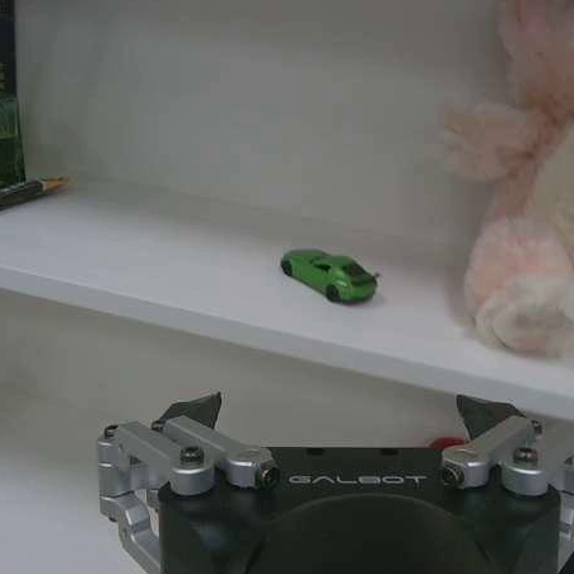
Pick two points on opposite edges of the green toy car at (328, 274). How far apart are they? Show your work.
True span ≈ 3.4 cm
Edge pixels: (318, 292), (340, 255)
Span in pixels = √((340 - 318)² + (292 - 255)²) = 43 px
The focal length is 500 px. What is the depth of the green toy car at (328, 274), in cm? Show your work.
Depth = focal length · true span / span in pixels = 500 · 3.4 / 43 = 39.5 cm
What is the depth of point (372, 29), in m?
0.492
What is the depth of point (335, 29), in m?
0.500
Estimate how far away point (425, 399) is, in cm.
62.4
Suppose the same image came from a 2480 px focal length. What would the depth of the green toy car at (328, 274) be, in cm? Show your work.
Depth = focal length · true span / span in pixels = 2480 · 3.4 / 43 = 196.1 cm
